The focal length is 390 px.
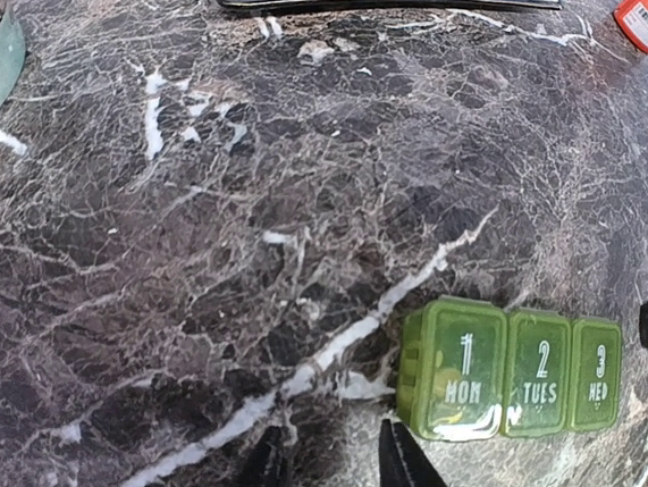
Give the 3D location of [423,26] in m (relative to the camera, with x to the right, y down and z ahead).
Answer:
(0.049, -0.106, 0.167)

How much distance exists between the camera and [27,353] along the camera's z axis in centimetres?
9.8

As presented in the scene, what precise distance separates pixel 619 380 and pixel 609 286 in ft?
0.186

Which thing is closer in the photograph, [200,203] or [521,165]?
[200,203]

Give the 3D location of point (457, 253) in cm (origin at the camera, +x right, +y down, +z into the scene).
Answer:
(4.9, 0.4, 13.7)

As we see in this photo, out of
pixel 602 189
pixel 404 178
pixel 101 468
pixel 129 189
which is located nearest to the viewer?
pixel 101 468

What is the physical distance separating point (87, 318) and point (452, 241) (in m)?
0.128

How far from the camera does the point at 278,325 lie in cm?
11.8

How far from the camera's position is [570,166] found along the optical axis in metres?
0.163

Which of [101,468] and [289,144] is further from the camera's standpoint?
[289,144]

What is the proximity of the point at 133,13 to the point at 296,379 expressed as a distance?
164 millimetres

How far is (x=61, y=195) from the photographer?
0.113 m

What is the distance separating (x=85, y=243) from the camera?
0.366 feet

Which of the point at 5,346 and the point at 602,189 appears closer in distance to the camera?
the point at 5,346

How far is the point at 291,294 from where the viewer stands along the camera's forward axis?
0.121m

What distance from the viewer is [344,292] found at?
0.410 ft

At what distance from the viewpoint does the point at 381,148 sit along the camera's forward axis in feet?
0.466

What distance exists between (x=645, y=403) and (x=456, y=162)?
15.8 centimetres

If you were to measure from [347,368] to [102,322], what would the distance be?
0.079 m

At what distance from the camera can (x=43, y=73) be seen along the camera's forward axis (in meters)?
0.123

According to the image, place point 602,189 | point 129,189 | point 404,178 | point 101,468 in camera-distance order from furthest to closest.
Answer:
point 602,189 → point 404,178 → point 129,189 → point 101,468

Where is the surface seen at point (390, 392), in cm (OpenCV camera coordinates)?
(2.2, 4.8, 11.9)
